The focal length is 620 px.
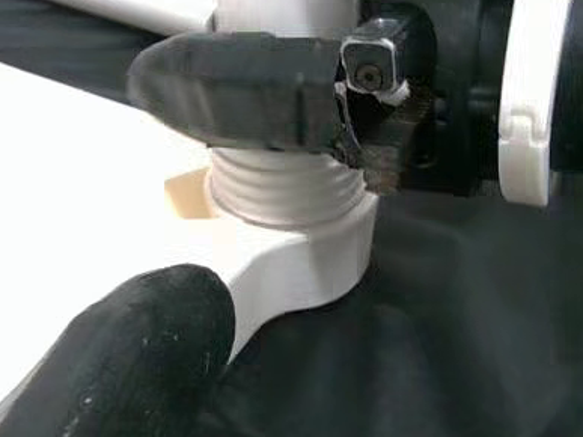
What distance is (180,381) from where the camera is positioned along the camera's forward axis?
0.077 m

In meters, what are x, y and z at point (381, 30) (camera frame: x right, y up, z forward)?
(0.016, 0.033, 0.109)

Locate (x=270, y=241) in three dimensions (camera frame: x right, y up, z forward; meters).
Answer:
(-0.005, -0.007, 0.173)

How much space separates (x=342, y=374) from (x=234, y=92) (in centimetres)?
8.1

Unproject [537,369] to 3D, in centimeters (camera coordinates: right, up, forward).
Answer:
(6.9, -4.2, 16.3)

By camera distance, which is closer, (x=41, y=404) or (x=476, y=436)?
(x=41, y=404)

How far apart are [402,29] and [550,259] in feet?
0.391

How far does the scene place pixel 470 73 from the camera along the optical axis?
114 millimetres

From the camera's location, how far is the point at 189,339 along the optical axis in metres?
0.081

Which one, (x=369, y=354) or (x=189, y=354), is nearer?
(x=189, y=354)

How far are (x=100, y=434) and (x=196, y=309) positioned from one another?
0.026 metres

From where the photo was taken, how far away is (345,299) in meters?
0.189

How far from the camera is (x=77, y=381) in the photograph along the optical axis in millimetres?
65

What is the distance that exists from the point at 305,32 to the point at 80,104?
0.520ft

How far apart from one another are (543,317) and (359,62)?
11.1cm

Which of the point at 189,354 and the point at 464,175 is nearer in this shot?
the point at 189,354

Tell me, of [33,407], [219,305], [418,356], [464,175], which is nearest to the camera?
[33,407]

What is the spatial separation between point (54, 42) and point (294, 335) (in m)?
0.225

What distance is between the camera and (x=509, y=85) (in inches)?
4.18

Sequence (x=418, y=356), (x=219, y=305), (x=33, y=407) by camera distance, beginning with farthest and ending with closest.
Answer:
(x=418, y=356)
(x=219, y=305)
(x=33, y=407)

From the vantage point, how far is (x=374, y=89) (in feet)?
0.365

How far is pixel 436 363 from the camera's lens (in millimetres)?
167

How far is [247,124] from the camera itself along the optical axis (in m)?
0.134
